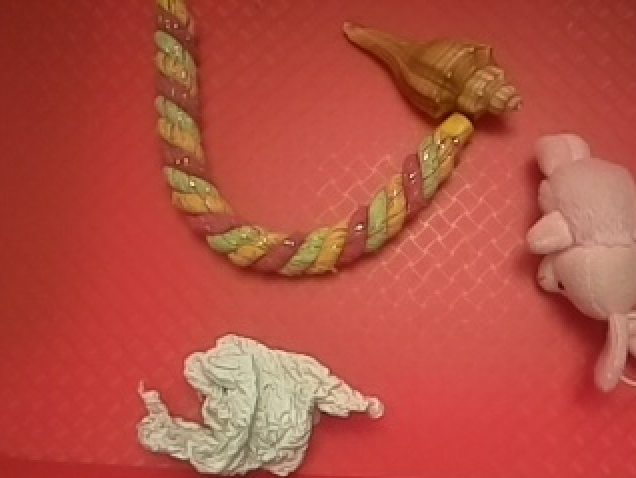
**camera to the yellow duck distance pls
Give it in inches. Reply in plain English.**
I don't see any yellow duck in this image.

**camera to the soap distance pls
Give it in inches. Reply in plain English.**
This photo doesn't show any soap.

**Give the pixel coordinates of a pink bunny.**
x=595, y=243

